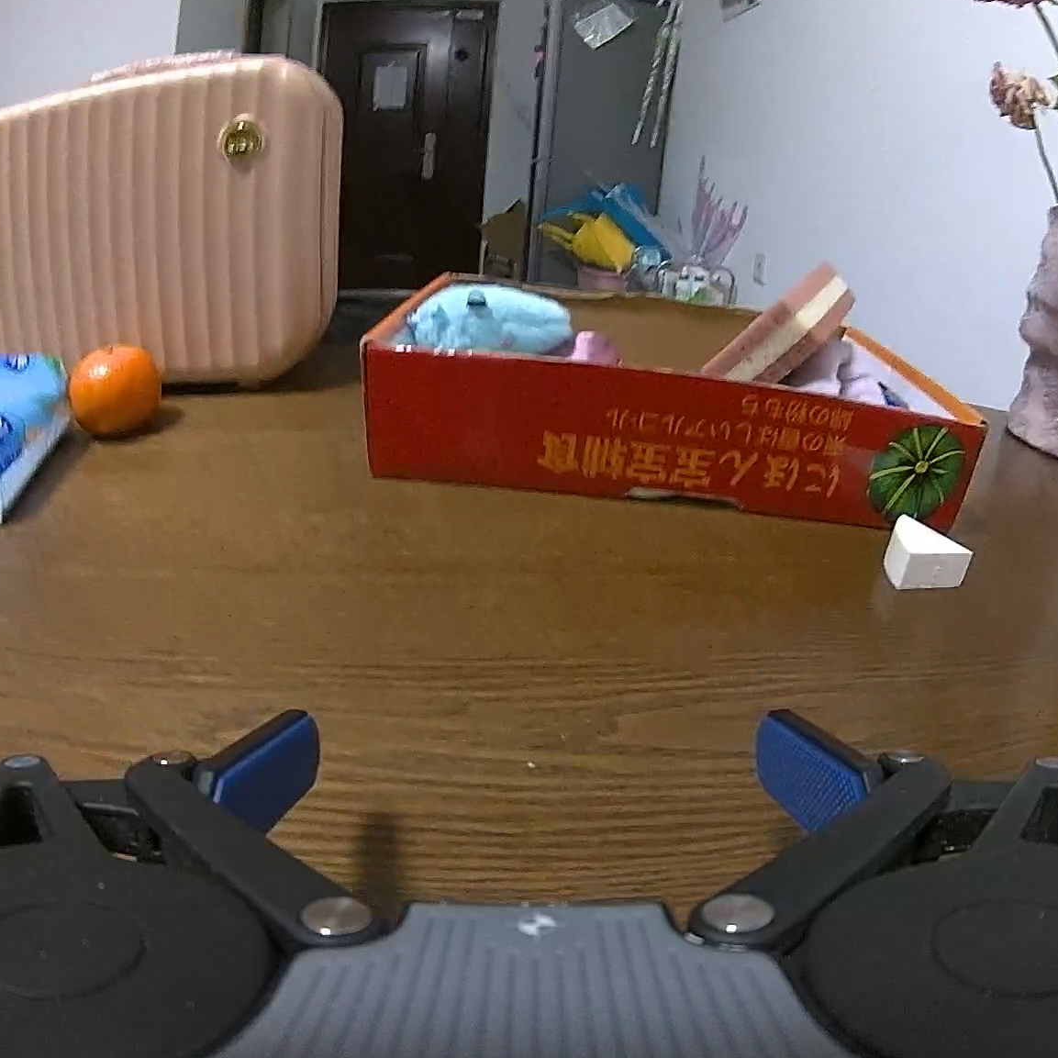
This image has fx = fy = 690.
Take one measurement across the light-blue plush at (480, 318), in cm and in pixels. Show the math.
Real size: about 9.3 cm
Edge pixels: (407, 315), (571, 323)
Apparent size = sqrt((571 - 407)^2 + (323 - 315)^2) = 164 px
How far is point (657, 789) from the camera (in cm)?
19.0
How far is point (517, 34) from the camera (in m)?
3.644
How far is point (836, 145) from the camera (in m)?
1.295
